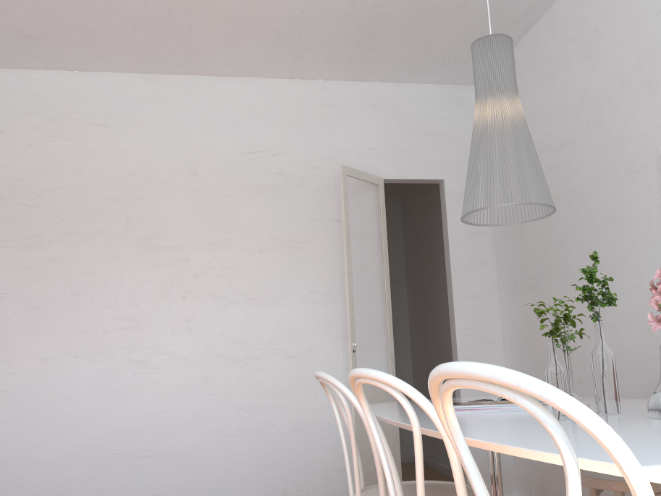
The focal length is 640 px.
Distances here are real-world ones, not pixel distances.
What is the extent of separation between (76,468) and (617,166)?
11.1ft

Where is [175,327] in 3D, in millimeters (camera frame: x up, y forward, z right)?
(-495, 3997, -962)

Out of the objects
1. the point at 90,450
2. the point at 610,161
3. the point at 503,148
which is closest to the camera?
the point at 503,148

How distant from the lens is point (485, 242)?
445 cm

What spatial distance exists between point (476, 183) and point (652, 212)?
1282 millimetres

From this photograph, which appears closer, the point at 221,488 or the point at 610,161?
the point at 610,161

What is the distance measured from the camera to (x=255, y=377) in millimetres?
4016

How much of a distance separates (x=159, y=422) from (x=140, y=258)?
1.01m

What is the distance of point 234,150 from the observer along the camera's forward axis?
428 cm

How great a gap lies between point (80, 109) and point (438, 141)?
2.39 meters

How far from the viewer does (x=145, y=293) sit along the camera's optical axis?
158 inches

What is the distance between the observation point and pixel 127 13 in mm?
3581

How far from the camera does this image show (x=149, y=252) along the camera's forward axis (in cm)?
406

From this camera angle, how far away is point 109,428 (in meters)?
3.82

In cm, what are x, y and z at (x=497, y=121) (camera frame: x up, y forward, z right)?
(39, 199, 52)

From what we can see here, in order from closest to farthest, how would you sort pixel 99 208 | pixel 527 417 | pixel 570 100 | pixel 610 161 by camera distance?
pixel 527 417 < pixel 610 161 < pixel 570 100 < pixel 99 208

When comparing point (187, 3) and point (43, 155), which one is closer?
point (187, 3)

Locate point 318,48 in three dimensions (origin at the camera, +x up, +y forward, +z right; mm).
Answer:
(1245, 4050, -72)

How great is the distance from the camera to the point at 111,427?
3.82 meters

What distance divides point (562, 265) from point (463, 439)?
281 centimetres

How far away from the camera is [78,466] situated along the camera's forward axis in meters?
3.75

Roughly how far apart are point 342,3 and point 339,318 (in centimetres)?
191

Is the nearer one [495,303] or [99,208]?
[99,208]
